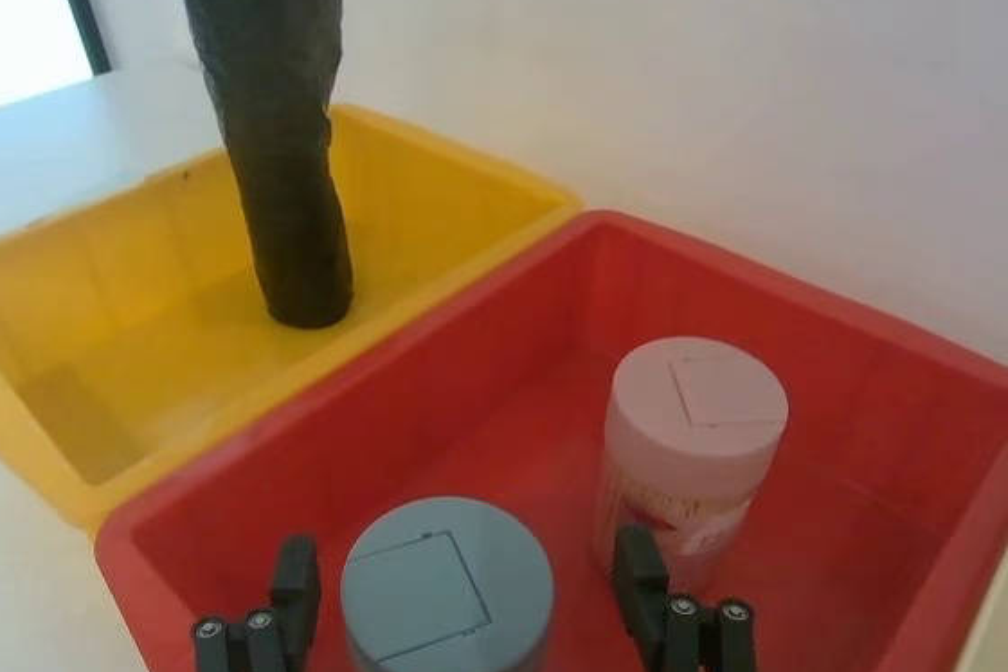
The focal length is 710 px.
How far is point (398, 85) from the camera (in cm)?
45.3
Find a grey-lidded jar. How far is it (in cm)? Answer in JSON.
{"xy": [447, 591], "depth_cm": 16.7}
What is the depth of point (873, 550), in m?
0.259
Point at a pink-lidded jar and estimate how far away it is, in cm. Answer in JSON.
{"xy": [688, 447], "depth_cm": 19.5}
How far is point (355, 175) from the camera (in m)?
0.422
